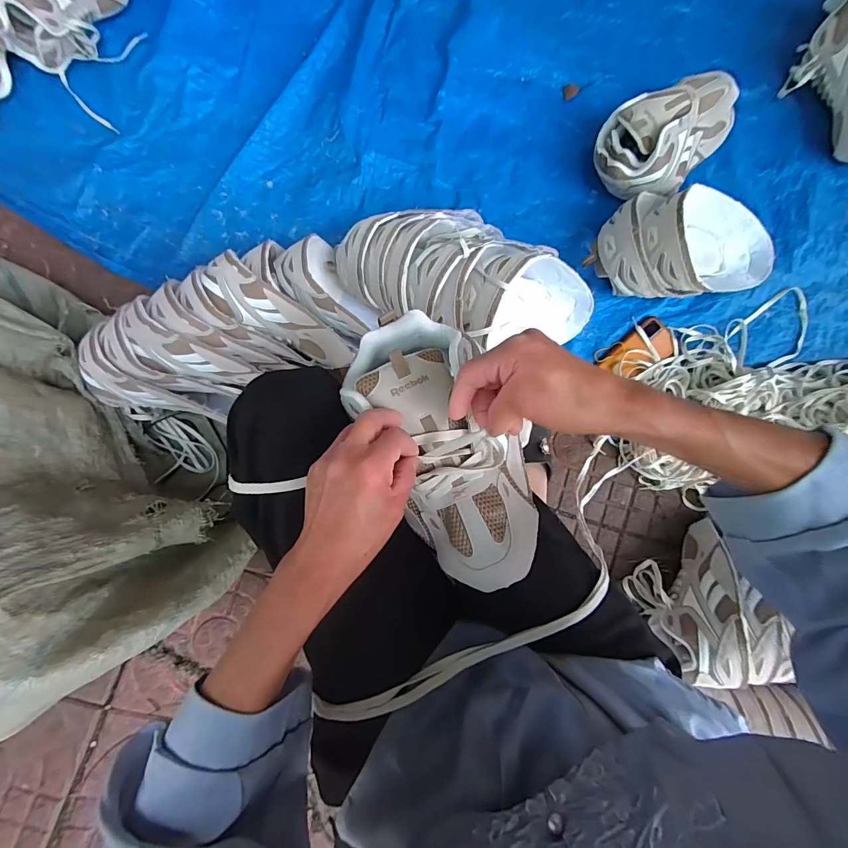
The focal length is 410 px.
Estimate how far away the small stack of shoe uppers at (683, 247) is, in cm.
67.0
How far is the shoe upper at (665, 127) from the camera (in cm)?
68.4
